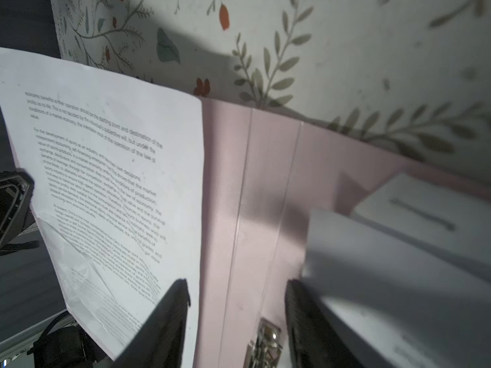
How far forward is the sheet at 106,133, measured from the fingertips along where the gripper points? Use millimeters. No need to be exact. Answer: 81
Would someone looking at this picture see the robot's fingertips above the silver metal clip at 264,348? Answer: yes
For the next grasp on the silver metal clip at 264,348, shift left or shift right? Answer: right
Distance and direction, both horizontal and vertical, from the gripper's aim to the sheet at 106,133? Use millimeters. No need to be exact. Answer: left 85, up 38
